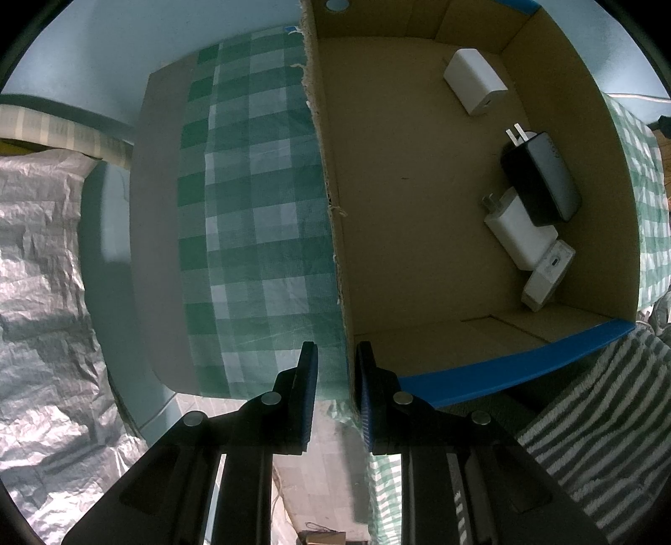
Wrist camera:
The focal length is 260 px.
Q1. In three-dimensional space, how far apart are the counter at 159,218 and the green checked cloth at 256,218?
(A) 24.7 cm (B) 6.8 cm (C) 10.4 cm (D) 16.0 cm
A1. (C)

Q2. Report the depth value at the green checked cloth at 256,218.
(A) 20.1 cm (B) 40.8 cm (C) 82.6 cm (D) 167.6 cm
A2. (A)

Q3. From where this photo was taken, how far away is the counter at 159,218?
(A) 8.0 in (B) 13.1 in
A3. (A)

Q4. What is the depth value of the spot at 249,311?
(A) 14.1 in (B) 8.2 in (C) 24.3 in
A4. (B)

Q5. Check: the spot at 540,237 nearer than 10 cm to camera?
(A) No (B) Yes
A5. (A)

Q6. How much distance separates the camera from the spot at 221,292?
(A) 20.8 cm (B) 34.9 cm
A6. (A)

